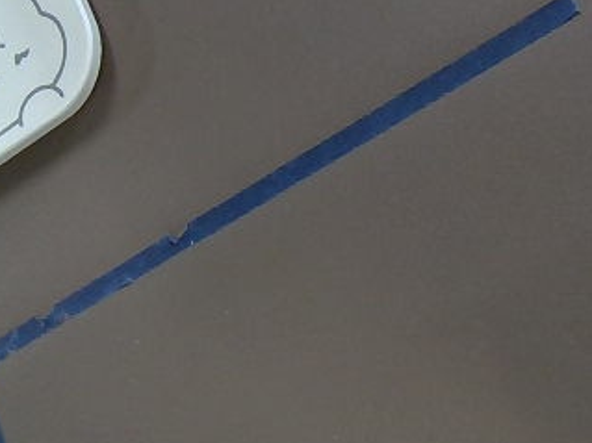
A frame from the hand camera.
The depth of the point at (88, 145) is 16.1 inches.
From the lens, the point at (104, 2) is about 16.1 inches away.
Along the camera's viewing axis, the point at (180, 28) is 15.4 inches out.
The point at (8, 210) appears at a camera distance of 16.8 inches.
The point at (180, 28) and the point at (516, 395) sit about 8.5 inches from each other.
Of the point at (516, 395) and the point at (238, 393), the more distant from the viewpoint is the point at (238, 393).
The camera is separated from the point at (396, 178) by 13.4 inches.
